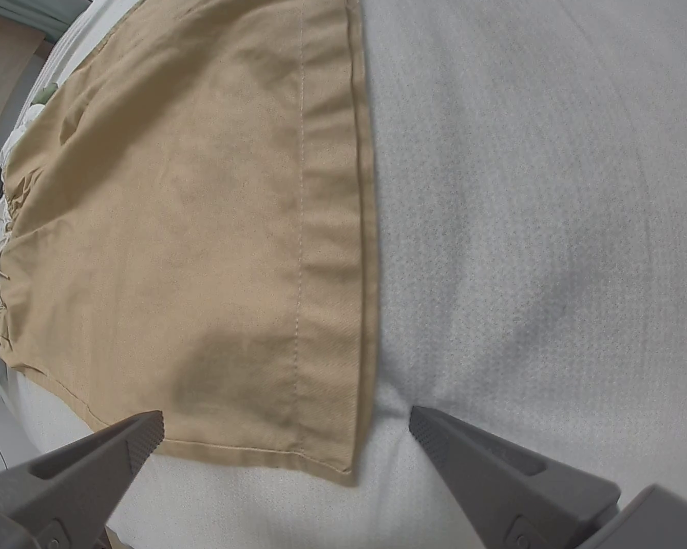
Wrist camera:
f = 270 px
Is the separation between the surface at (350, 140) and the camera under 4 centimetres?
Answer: No
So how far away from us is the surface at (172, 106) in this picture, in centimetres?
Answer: 11.5 centimetres
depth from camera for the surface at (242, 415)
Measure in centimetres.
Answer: 8.5 centimetres
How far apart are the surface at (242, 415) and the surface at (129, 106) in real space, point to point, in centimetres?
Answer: 18.0 centimetres
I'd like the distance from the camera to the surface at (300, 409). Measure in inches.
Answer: 3.1 inches
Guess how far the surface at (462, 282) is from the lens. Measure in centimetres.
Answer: 7.1 centimetres
